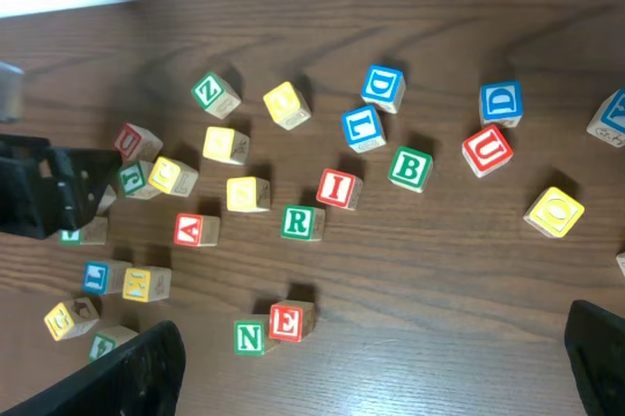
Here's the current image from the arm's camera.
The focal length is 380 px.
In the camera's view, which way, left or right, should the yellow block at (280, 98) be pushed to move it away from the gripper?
Left
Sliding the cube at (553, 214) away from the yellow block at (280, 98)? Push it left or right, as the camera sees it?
Right
